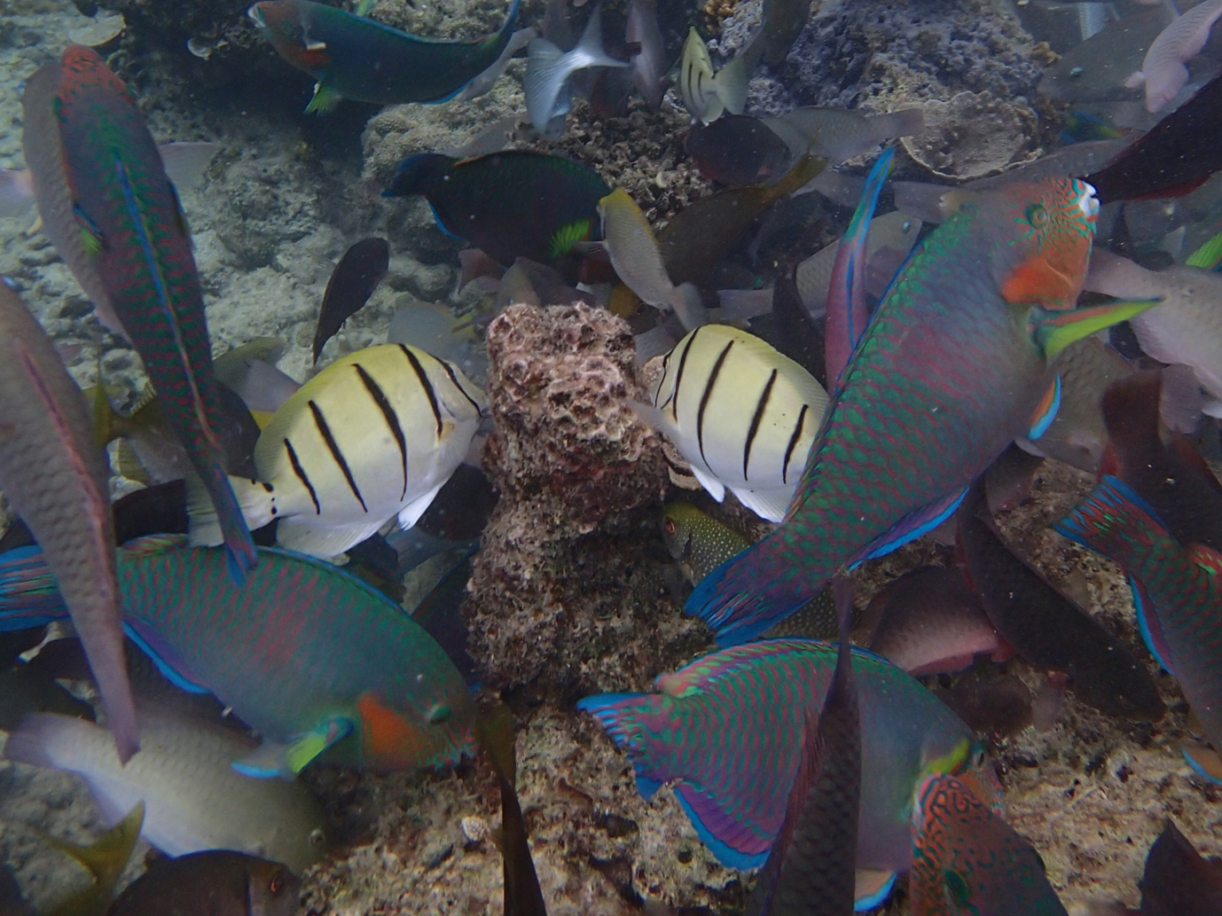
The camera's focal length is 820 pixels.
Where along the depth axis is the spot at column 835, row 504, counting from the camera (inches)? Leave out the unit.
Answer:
12.5
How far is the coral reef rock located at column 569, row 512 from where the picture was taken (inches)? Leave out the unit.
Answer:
18.7
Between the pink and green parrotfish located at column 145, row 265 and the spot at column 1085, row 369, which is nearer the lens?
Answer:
pink and green parrotfish located at column 145, row 265
